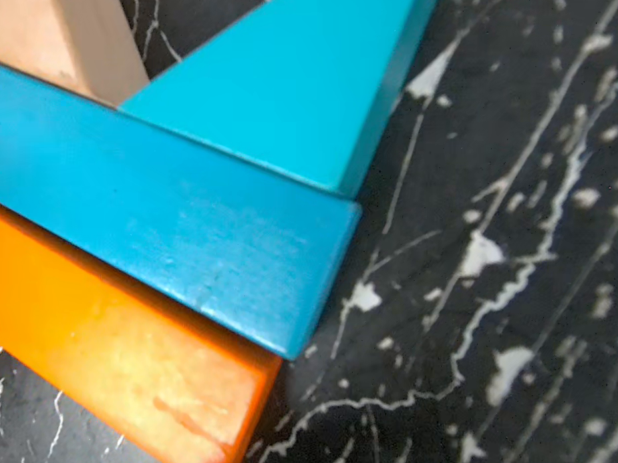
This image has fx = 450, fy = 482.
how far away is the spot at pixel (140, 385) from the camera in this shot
86 millimeters
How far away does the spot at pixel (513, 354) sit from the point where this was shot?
91 millimeters
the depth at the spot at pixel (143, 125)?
83 millimeters
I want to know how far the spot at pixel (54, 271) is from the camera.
89 millimeters
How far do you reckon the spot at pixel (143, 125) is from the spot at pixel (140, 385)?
49 millimeters
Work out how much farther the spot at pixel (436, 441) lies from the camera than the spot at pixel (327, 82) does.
27 millimeters
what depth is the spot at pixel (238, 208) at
81 millimeters
